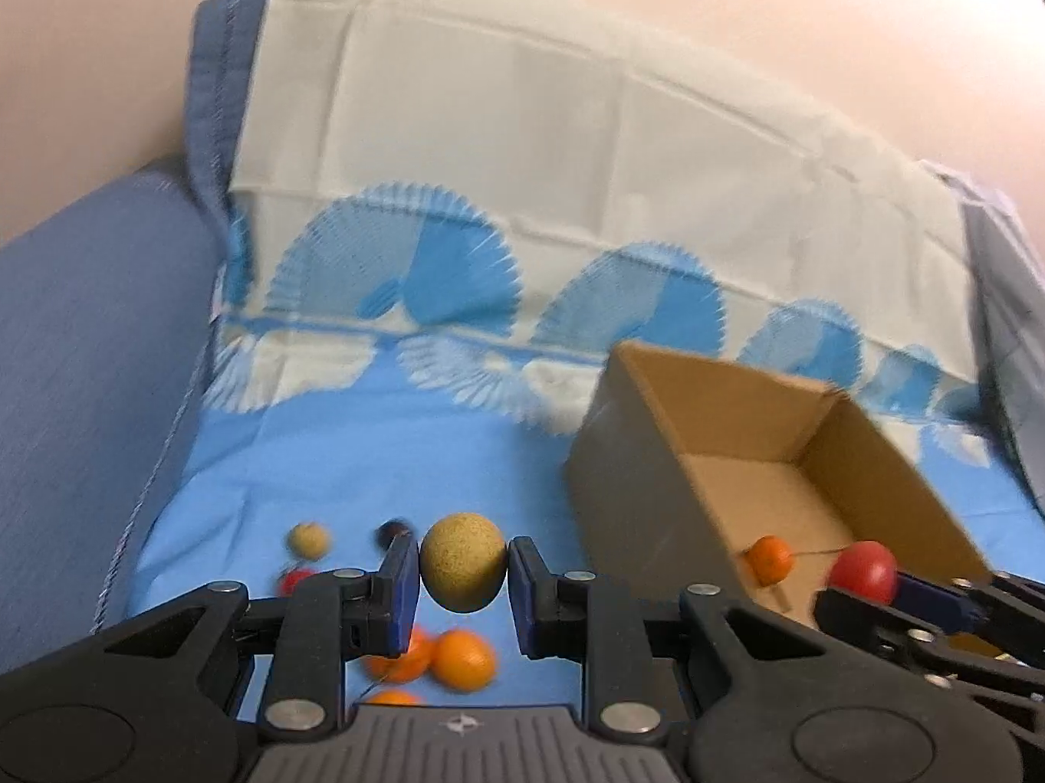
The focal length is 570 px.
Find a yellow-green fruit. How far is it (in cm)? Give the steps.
Pixel: (463, 555)
Endpoints: (463, 512), (463, 612)
Size in pixels = 612 - 512 = 100 px
Physical size ≈ 2.6 cm
Distance from the camera = focal length · physical size / size in pixels = 570 · 2.6 / 100 = 14.8 cm
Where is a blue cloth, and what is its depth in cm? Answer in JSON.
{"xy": [32, 406], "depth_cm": 22.3}
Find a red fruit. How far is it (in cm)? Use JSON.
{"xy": [863, 568], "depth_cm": 16.9}
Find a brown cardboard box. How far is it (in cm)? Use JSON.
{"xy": [645, 461], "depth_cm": 37.4}
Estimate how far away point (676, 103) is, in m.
0.57
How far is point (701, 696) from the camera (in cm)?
7.5
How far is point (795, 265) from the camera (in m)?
0.69
